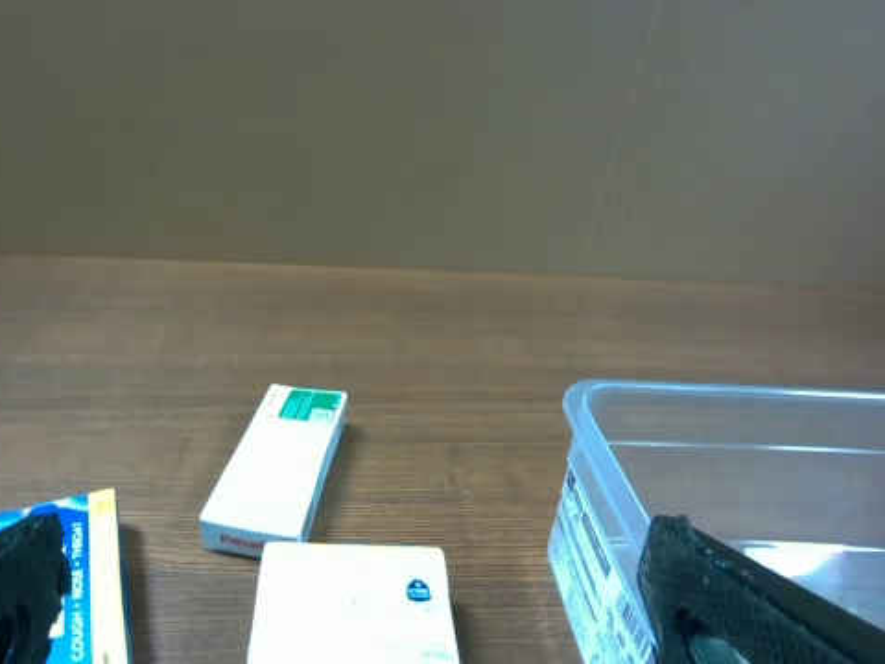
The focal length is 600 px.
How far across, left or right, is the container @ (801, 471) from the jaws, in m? 0.223 m right.
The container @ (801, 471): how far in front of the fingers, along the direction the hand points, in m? 0.166 m.
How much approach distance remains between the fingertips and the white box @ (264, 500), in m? 0.162 m.
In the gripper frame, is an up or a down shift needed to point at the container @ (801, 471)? Down.
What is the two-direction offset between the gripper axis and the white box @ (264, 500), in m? 0.046 m left / 0.135 m down.
